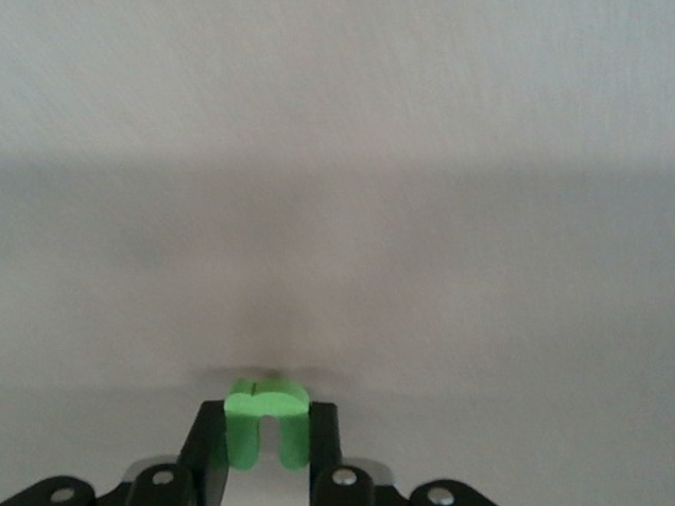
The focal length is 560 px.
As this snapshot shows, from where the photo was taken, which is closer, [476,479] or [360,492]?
[360,492]

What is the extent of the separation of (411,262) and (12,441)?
0.13 metres

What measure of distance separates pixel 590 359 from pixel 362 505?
92 mm

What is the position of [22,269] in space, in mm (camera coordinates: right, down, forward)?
(-91, 5, 156)

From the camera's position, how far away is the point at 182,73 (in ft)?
0.48

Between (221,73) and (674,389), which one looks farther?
(674,389)

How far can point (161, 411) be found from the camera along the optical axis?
0.17 m

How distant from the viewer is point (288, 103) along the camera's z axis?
0.488 ft

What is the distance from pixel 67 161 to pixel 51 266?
31 mm

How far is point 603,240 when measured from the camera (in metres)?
0.16

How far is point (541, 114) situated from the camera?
0.15m

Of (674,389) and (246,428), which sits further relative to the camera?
(674,389)

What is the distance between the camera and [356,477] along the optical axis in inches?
4.68

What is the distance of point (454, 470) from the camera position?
6.86 inches

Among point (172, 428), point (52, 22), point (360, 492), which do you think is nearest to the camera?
point (360, 492)

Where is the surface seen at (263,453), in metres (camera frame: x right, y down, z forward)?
(-0.023, 0.061, 0.171)

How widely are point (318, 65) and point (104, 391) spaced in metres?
0.11

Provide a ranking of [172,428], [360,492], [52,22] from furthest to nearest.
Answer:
[172,428] → [52,22] → [360,492]

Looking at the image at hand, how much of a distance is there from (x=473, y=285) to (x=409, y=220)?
0.087 ft

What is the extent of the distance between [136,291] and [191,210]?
1.14 inches

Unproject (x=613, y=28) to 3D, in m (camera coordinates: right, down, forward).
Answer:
(0.071, -0.058, 0.148)

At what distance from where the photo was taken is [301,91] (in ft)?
0.49

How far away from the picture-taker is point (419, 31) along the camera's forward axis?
5.76 inches
